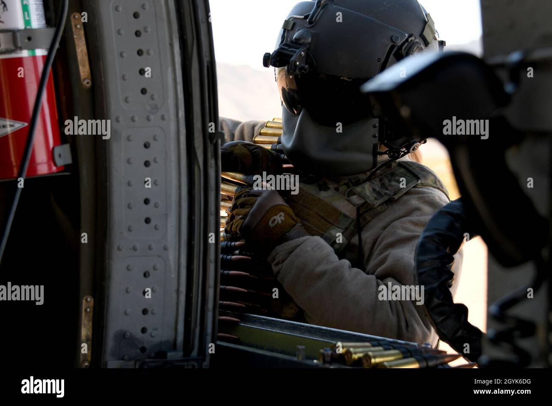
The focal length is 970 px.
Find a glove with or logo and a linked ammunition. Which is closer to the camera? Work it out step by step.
Glove with or logo: pixel (263, 220), depth ~ 182.7 cm
Linked ammunition: pixel (421, 360), depth ~ 134.0 cm
Depths: 134.0 < 182.7
Closer to the camera: linked ammunition
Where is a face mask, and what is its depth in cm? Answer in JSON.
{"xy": [330, 145], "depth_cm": 188.1}
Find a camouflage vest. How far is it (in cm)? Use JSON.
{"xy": [352, 207], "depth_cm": 189.6}
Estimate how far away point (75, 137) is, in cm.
132.7
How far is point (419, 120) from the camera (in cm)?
101.4
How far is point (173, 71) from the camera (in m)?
1.36
